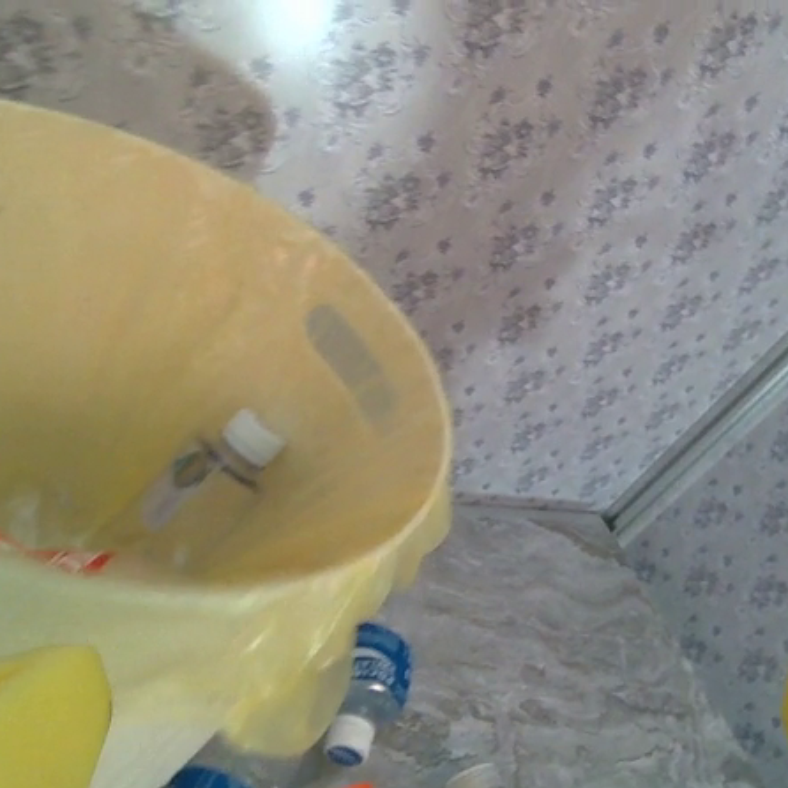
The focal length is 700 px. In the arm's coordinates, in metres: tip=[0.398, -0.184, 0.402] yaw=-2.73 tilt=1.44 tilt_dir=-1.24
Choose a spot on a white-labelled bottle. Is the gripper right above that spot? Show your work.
White-labelled bottle: pixel (373, 705)
Where the gripper would land: below the image
Offset right in the image: about 0.138 m
Offset up in the image: about 0.228 m
Image right, in the arm's axes = (cos(yaw), sin(yaw)) = (cos(-2.73), sin(-2.73)) = (-0.916, -0.400)
Image up, in the arm's axes = (-sin(yaw), cos(yaw)) = (0.400, -0.916)
Move = offset right * image right + offset up * image up = 0.138 * (-0.916, -0.400) + 0.228 * (0.400, -0.916) = (-0.035, -0.264) m
Goal = tip + move = (0.398, -0.184) + (-0.035, -0.264) = (0.363, -0.448) m
Distance to move = sqrt((-0.035)^2 + (-0.264)^2) = 0.266 m
Lined up (within 0.02 m)? 0.266 >= 0.02, so no
